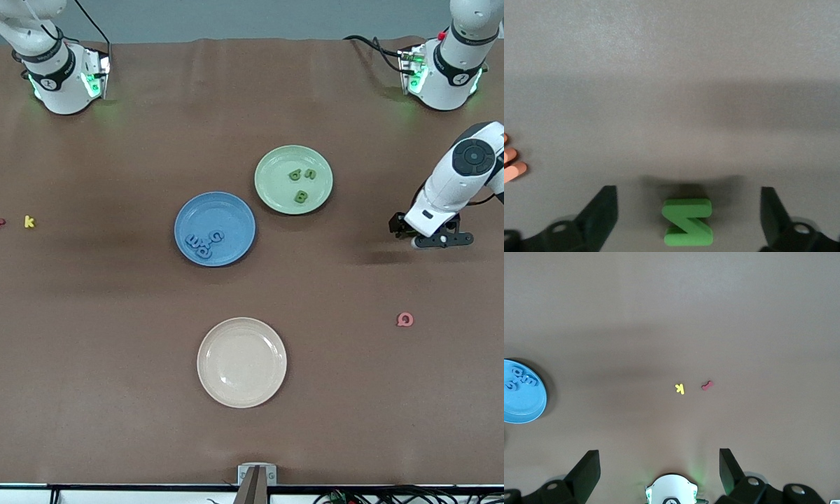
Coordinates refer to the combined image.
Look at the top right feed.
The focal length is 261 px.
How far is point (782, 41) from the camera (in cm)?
15.3
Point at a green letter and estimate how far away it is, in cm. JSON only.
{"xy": [687, 223], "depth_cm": 16.5}
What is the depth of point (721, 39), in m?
0.155
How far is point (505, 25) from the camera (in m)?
0.158
